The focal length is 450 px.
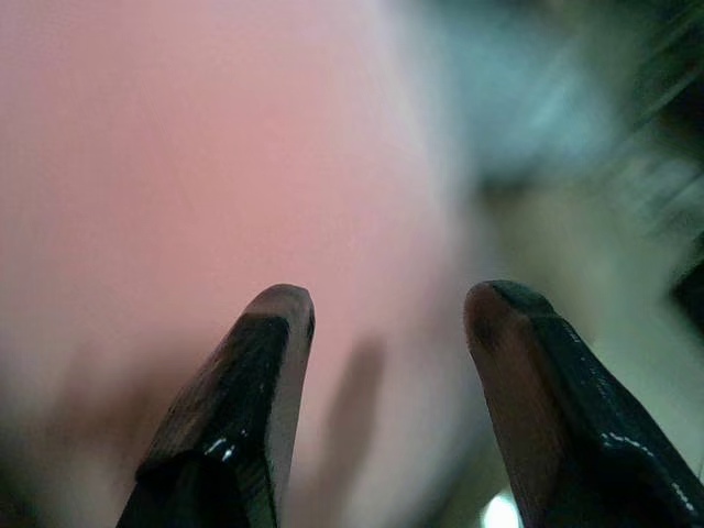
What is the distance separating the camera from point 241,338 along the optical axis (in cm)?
7.4

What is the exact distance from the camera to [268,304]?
86 mm

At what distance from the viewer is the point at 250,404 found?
6.1cm

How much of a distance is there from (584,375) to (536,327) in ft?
0.04

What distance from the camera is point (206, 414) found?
0.197ft

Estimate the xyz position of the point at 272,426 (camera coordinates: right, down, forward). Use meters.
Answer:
(-0.012, 0.022, 0.063)

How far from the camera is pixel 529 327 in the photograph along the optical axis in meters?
0.07

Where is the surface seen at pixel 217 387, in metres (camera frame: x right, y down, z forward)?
(-0.020, 0.017, 0.064)

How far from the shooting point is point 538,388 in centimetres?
6.9

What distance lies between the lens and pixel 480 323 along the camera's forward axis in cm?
9.7

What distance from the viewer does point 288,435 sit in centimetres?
7.5

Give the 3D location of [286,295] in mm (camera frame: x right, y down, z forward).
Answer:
(-15, 6, 93)

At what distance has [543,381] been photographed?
0.07 m
